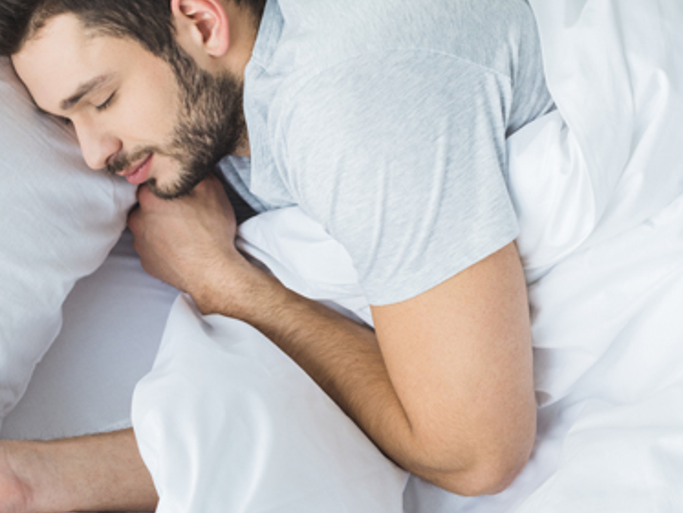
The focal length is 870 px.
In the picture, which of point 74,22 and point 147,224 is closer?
point 74,22

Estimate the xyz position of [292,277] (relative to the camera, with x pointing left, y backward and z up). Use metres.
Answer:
(0.06, -1.05, -0.02)

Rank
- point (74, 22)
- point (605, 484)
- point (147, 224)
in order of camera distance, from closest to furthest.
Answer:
point (605, 484), point (74, 22), point (147, 224)

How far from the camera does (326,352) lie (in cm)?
102

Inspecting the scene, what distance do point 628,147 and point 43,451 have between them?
638 millimetres

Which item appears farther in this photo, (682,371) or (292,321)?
(292,321)

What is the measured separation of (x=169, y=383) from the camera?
0.82 m

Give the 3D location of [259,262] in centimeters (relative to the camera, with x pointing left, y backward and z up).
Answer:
(11, -112, -1)

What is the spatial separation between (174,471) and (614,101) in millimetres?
529

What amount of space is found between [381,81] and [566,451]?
396 mm

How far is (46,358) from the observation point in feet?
3.19

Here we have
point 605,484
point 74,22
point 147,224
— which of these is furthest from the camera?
point 147,224

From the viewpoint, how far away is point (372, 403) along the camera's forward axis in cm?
96

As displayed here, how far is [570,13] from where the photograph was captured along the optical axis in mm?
898

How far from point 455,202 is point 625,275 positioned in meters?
0.19

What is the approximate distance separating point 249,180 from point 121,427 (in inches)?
13.2

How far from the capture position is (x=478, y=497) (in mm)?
974

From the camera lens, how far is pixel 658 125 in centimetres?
83

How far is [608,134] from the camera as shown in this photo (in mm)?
830

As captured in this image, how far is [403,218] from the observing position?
0.82 metres

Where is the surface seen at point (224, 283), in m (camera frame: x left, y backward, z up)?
(0.14, -1.05, -0.03)

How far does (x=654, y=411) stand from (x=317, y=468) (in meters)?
0.31

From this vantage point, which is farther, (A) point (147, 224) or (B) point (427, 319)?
(A) point (147, 224)
